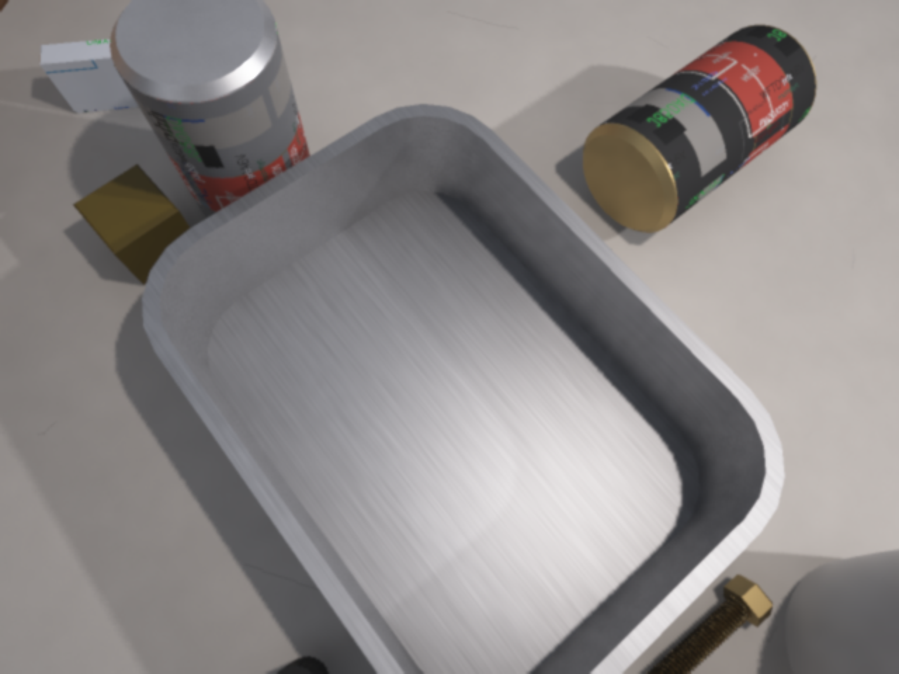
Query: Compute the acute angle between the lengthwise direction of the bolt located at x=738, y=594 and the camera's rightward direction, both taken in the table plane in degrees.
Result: 36°
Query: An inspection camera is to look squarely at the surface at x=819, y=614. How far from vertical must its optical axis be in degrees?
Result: 86°
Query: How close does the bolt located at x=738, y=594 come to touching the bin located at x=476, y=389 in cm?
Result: 2 cm
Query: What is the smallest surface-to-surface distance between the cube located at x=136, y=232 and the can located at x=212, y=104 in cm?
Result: 1 cm
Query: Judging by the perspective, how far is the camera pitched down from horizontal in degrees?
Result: 69°
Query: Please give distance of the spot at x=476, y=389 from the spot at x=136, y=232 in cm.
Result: 19 cm
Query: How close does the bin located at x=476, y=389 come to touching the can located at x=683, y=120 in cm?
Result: 5 cm
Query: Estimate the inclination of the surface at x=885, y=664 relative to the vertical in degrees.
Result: 2°
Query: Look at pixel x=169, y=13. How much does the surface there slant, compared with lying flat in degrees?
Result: 0°
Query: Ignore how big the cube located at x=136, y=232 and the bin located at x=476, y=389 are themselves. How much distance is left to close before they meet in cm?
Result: 3 cm
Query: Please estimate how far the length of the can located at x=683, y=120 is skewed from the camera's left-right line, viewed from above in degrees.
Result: 39°
